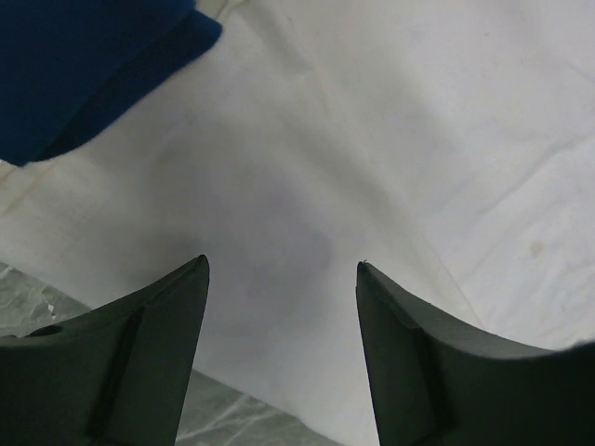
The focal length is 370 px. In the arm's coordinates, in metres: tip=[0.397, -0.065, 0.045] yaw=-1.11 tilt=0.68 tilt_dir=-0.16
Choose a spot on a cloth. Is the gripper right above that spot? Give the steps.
Cloth: pixel (410, 137)
Going straight down, the gripper lands at: (257, 242)
Error right in the image ≈ 0.082 m
Error up in the image ≈ 0.048 m
Image right, in the arm's axes = (cos(yaw), sin(yaw)) = (cos(-1.11), sin(-1.11)) = (0.445, -0.896)
Image up, in the arm's axes = (-sin(yaw), cos(yaw)) = (0.896, 0.445)
Move = error right × image right + error up × image up = 0.082 × (0.445, -0.896) + 0.048 × (0.896, 0.445) = (0.079, -0.052) m
Goal = tip + move = (0.397, -0.065) + (0.079, -0.052) = (0.476, -0.117) m
Length of the move = √(0.079² + (-0.052)²) = 0.095 m
Lined up (within 0.02 m)? 0.095 ≥ 0.02, so no
